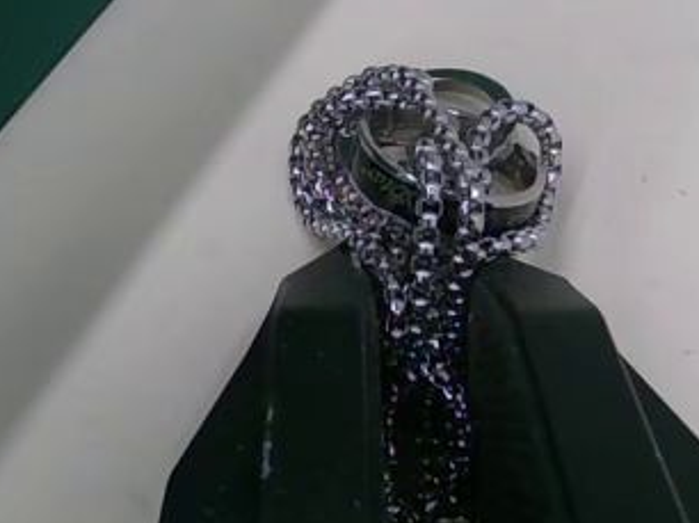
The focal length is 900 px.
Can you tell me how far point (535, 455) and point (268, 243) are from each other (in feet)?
0.165

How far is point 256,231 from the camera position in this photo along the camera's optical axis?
108 mm

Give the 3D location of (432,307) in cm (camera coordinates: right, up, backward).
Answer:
(0.8, -0.5, -9.2)

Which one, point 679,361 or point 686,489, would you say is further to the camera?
point 679,361

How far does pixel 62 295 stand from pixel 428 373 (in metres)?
0.044

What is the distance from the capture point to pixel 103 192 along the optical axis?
0.360 feet

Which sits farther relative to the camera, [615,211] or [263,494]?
[615,211]

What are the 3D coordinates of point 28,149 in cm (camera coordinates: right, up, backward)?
(-4.0, 1.4, -11.1)

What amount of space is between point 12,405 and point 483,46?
0.075m

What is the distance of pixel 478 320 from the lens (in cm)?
8.1

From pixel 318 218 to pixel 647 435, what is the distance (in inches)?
1.88

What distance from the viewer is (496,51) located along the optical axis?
12.1cm

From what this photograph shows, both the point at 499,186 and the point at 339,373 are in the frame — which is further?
the point at 499,186

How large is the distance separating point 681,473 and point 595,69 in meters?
0.066

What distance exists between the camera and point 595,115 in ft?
0.379

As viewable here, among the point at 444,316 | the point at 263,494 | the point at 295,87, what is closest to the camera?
the point at 263,494

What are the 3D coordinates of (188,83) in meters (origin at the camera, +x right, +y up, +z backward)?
(-0.021, 0.024, -0.117)

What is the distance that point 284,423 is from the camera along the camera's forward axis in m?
0.067

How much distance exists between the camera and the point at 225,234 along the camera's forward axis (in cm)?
10.8

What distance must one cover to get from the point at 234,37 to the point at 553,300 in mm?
63

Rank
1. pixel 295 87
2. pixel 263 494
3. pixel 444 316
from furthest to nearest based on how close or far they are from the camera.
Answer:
pixel 295 87 > pixel 444 316 > pixel 263 494

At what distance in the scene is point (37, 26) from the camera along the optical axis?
0.107 meters

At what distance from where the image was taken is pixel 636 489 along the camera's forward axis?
6.4 centimetres
